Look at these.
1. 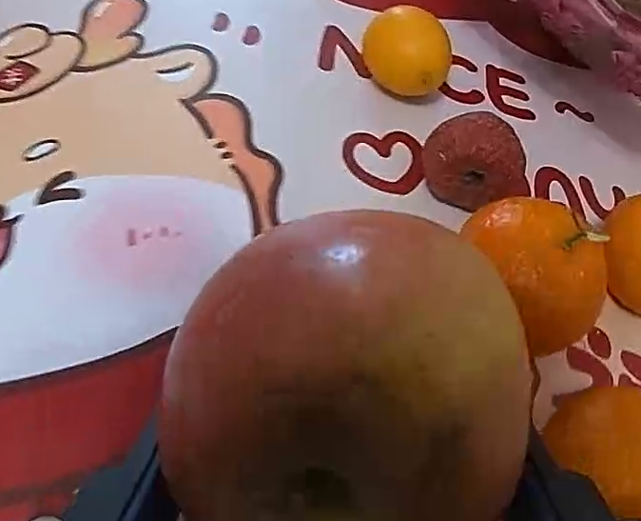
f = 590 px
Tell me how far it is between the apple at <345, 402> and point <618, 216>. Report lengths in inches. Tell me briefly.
I get 5.4 in.
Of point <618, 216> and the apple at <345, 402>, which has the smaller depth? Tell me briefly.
It's the apple at <345, 402>.
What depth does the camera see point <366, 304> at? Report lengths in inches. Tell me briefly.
Roughly 3.0 in from the viewpoint.
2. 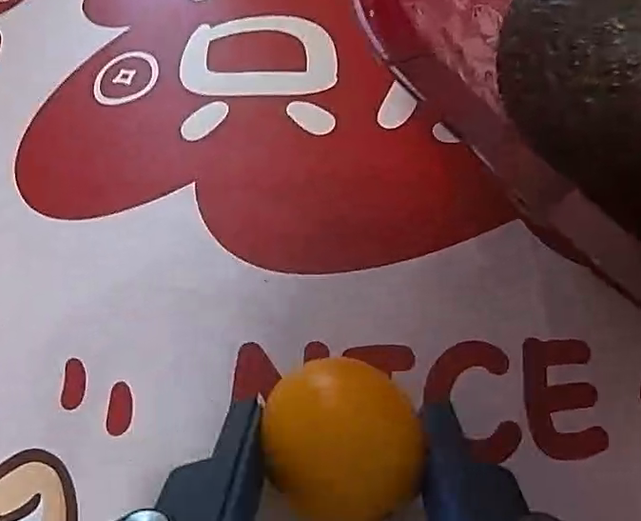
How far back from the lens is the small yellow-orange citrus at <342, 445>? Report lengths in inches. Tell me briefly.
Depth: 4.0 in.
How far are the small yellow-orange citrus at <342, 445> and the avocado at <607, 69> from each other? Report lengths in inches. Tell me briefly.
About 3.4 in, straight-line.
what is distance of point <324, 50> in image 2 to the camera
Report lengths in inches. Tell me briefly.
Depth: 8.1 in.
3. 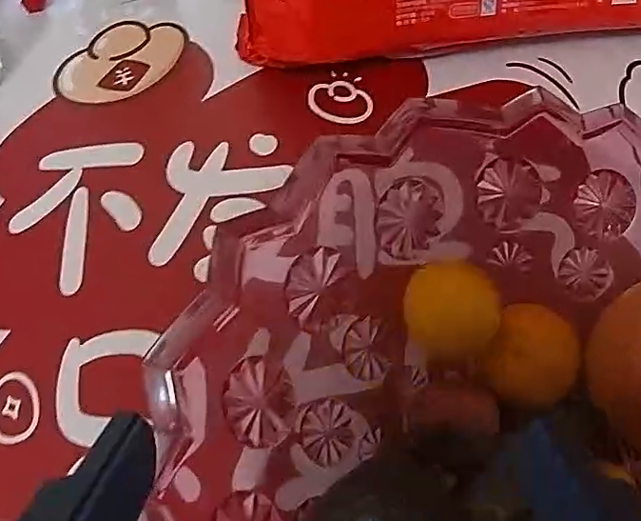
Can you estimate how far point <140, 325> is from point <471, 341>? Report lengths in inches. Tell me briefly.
That's roughly 5.2 in.
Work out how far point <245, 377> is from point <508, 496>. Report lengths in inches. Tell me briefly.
I'd say 3.7 in.
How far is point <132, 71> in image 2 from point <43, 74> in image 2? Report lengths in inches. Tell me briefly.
Just about 1.6 in.
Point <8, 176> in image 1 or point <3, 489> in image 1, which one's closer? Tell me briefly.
Point <3, 489> in image 1 sits closer.
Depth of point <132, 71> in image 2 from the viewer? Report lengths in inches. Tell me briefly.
Point <132, 71> in image 2 sits about 7.9 in away.
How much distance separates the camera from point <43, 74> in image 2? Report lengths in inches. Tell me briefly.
Its depth is about 8.0 in.
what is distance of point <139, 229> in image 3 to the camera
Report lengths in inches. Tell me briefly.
9.9 in from the camera.
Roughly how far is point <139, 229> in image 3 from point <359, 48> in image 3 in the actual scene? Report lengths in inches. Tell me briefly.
Around 5.4 in.
